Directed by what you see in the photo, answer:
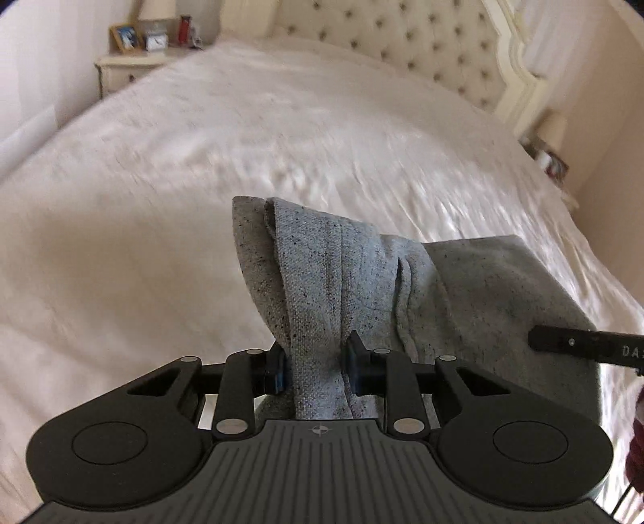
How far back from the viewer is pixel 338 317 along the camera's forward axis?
0.464ft

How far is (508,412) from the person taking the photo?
0.061m

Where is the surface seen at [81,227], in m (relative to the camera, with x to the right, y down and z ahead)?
(-0.304, -0.065, 0.295)

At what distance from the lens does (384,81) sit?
110.5cm

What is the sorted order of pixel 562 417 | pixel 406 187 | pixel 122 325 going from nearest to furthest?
pixel 562 417 < pixel 122 325 < pixel 406 187

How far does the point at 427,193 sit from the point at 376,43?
49.31 inches

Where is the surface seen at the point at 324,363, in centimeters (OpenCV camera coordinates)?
(0.2, 3.8, 13.4)

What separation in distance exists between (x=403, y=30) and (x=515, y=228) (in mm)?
1305

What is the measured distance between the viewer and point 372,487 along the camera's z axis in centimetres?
4.6

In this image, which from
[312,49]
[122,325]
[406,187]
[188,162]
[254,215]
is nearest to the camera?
[254,215]

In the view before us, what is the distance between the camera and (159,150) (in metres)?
0.432

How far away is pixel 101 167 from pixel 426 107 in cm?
119.7

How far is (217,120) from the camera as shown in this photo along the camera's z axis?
1.805 feet

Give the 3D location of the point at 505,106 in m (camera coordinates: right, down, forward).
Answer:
(1.187, -1.098, 1.436)

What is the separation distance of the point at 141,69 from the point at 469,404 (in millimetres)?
1563

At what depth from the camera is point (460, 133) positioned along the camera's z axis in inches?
40.75

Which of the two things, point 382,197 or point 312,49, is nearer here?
point 382,197

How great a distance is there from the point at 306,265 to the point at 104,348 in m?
0.231

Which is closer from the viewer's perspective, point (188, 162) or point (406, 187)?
point (188, 162)

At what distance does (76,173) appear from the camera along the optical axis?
33.8 cm

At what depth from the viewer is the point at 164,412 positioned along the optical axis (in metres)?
0.064

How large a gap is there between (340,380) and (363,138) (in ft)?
2.241

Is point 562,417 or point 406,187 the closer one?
point 562,417
